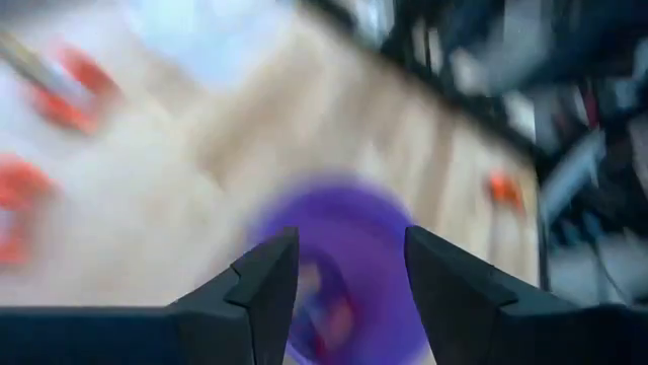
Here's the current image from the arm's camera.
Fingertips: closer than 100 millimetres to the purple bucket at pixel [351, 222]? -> no
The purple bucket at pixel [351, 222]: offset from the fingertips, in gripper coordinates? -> right by 12 millimetres, down by 76 millimetres, forward by 169 millimetres
